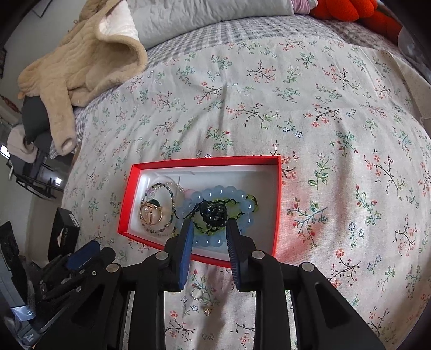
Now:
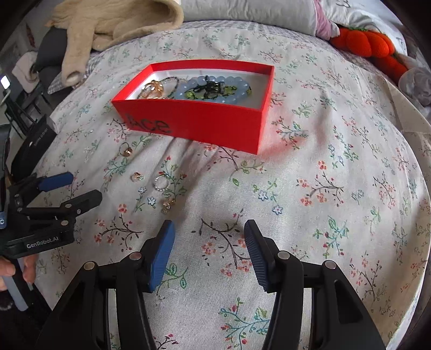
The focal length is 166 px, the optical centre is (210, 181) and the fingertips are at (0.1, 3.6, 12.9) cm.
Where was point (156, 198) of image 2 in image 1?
[197, 305]
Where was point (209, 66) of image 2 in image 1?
[200, 165]
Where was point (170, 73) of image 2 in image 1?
[159, 173]
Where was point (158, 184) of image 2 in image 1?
[195, 294]
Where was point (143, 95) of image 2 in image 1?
[144, 216]
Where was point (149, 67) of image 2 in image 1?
[135, 168]
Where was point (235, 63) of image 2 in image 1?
[228, 158]
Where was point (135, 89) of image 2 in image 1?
[132, 205]
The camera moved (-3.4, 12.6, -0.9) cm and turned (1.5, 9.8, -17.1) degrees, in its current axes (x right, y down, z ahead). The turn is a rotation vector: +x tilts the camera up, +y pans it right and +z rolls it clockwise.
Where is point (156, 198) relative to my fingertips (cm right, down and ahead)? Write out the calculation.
Match in image 1: (197, 305)
Lens distortion: too large to triangulate
Depth: about 15.8 cm
Right of the camera: about -5.3 cm
Down from the camera: about 1.6 cm
From the fingertips = (right, down, depth) - fingertips = (-5.3, 1.6, 15.8) - (0.1, 3.6, 12.9) = (-5.4, -2.0, 2.9) cm
Would the fingertips close on that exact spot? no
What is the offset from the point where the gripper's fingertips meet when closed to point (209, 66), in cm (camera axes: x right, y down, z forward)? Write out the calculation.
Match in image 1: (200, 165)
Lens distortion: too large to triangulate
Depth: about 17.4 cm
Right of the camera: about -0.1 cm
Down from the camera: about -14.7 cm
From the fingertips = (right, down, depth) - fingertips = (-0.1, -14.7, 17.4) - (0.1, 3.6, 12.9) = (-0.2, -18.3, 4.5) cm
Would the fingertips close on that exact spot? no
